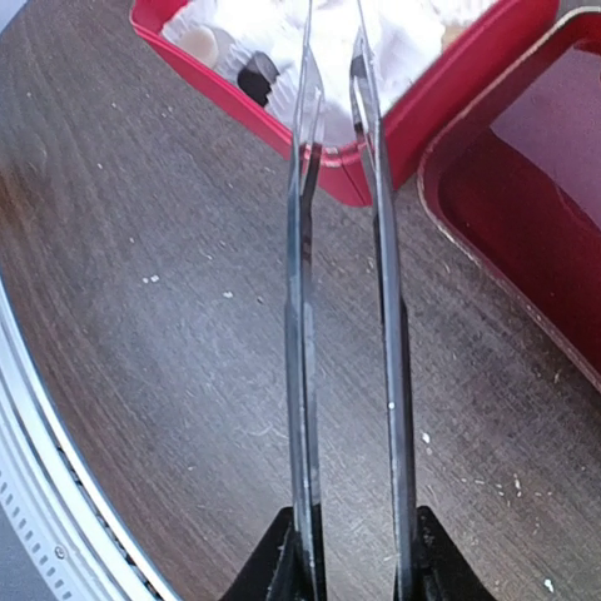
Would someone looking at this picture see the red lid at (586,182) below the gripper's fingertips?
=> No.
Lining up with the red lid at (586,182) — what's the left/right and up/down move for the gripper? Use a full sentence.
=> To point right at the red lid at (586,182), I need to shift 0.113 metres to the right and 0.066 metres up.
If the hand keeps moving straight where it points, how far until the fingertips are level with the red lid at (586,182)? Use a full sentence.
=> The approach-axis offset between the TCP and the red lid at (586,182) is 0.124 metres.
